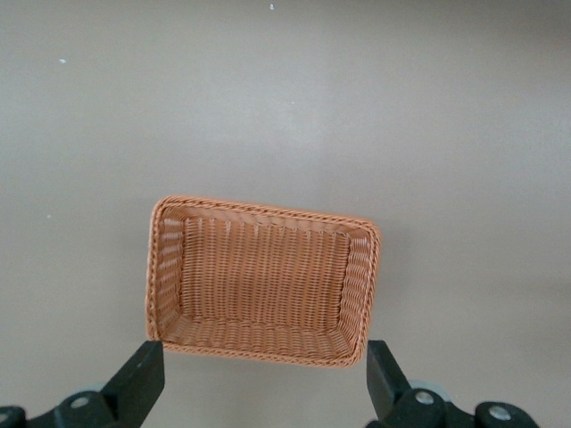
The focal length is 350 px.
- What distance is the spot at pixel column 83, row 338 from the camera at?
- 23.2in.
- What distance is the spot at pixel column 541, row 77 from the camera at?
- 21.5in.
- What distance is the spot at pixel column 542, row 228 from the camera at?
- 23.1in.
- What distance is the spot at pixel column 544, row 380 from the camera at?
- 24.8in.
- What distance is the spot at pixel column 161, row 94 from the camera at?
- 21.0in.
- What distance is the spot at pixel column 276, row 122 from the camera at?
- 21.5in.
